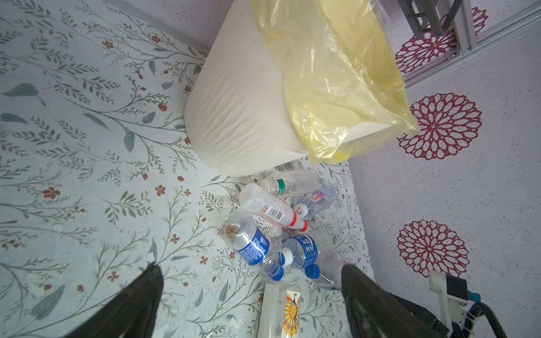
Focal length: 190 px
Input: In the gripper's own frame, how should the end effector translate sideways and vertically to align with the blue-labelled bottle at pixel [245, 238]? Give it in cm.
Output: left by 1.4; down by 16.6
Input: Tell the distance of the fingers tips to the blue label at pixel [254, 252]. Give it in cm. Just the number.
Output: 26.0
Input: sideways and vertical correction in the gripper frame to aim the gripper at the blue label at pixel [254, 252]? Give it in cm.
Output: right by 0.3; down by 19.1
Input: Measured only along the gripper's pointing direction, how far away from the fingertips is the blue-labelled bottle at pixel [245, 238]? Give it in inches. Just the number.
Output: 7.3
